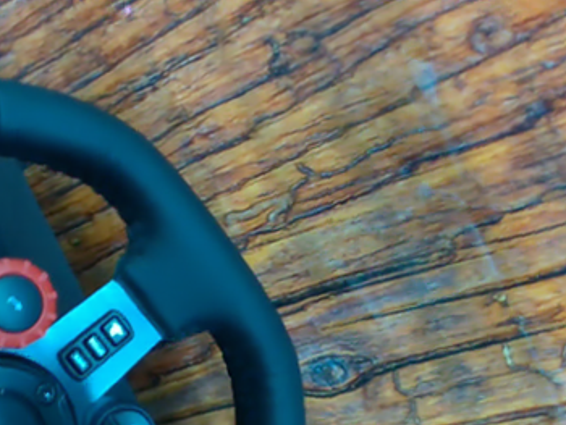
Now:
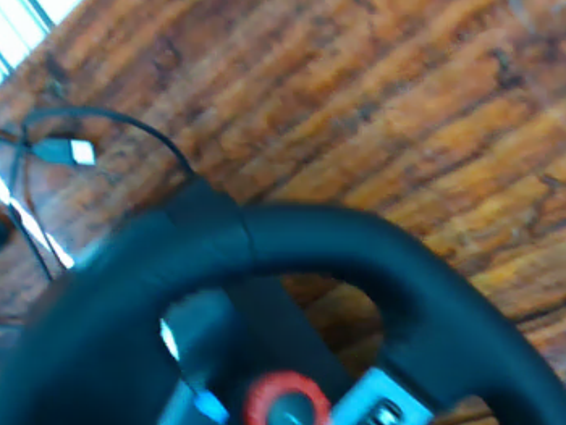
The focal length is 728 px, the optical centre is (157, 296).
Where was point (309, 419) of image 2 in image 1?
[34, 310]
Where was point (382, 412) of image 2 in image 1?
[112, 326]
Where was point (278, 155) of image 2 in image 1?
hidden
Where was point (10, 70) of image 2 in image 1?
out of view
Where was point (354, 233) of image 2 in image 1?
[106, 131]
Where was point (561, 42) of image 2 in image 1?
[325, 39]
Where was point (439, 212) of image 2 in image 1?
[208, 190]
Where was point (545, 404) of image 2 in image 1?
[268, 345]
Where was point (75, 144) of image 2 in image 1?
out of view
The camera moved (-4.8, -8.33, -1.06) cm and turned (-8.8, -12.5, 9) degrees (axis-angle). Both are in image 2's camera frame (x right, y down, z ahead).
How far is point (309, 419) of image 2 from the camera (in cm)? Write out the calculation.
Match in image 1: (34, 310)
Lens distortion: small
With the camera's turn undone = (34, 310) rotated by (8.8, 12.5, -9) degrees = (188, 205)
Shift in y = 205 - 419 = -214 px
Pixels from centre = 205 - 296 = -91 px
Depth = (focal length · move down - pixels from centre · move ahead) / shift = (728 · (-8.33) - (-91) · (-1.06)) / (-214) = (-6064.24 - 96.46) / (-214) = -6160.7 / (-214) = 28.8 cm
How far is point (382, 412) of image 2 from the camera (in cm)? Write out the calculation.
Match in image 1: (112, 326)
Lens distortion: small
With the camera's turn undone = (112, 326) rotated by (8.8, 12.5, -9) degrees = (268, 208)
Shift in y = 208 - 412 = -204 px
Pixels from centre = 208 - 296 = -88 px
Depth = (focal length · move down - pixels from centre · move ahead) / shift = (728 · (-8.33) - (-88) · (-1.06)) / (-204) = (-6064.24 - 93.28) / (-204) = -6157.52 / (-204) = 30.2 cm
